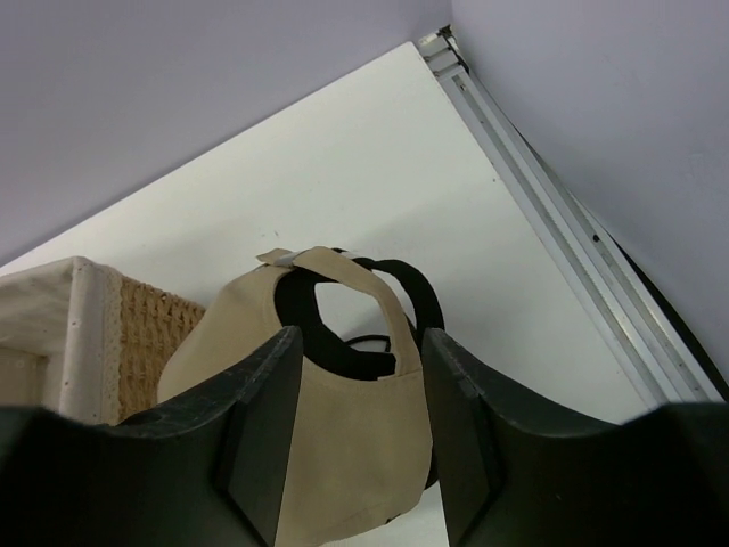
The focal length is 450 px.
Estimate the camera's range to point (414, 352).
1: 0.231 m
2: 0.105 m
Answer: 1: 0.231 m
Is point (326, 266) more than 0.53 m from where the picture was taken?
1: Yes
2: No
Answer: 2: No
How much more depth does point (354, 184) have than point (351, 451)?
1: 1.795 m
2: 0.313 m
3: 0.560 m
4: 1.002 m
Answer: 2: 0.313 m
